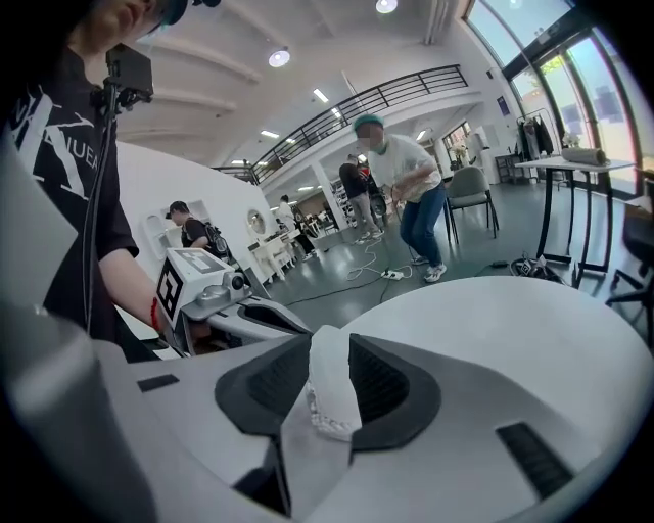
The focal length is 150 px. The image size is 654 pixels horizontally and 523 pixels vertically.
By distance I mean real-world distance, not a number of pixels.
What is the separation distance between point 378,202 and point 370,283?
2332 mm

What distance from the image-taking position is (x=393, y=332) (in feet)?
0.718

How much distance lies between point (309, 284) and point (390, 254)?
4.073 ft

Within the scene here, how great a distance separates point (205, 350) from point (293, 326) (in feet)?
0.360

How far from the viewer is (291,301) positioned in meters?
2.001

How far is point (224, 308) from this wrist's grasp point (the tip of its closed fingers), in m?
0.116

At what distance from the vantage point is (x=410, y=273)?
4.860 ft

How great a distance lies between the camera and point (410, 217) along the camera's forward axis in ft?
4.247

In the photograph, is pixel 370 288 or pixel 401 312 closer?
pixel 401 312

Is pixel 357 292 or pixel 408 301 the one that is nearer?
pixel 408 301

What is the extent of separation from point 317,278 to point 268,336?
87.96 inches

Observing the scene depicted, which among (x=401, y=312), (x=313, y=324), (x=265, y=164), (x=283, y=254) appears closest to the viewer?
(x=401, y=312)

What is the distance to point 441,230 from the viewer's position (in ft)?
6.425

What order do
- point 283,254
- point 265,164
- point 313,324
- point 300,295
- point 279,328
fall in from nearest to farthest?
point 279,328 < point 313,324 < point 300,295 < point 283,254 < point 265,164

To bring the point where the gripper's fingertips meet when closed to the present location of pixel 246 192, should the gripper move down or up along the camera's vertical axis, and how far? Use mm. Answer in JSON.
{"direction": "up", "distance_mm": 1683}

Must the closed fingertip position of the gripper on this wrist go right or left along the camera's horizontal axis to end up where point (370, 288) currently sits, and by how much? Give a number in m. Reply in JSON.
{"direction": "right", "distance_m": 0.433}

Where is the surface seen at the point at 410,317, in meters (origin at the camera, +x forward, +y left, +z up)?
(0.226, -0.131, -0.092)

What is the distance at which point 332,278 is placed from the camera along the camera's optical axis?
214.0cm

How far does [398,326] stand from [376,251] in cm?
219.6

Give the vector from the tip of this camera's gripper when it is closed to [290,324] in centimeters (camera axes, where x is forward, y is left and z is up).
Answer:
(5.1, 3.5, -1.6)

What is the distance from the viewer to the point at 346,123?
377.1 cm

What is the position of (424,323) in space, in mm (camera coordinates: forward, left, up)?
(206, -146, -97)

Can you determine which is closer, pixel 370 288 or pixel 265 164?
pixel 370 288

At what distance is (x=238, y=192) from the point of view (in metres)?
3.004

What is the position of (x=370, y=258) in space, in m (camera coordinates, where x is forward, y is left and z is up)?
(2.189, -0.591, 0.023)

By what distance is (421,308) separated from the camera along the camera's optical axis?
228mm

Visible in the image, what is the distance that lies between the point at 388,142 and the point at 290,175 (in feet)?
15.608
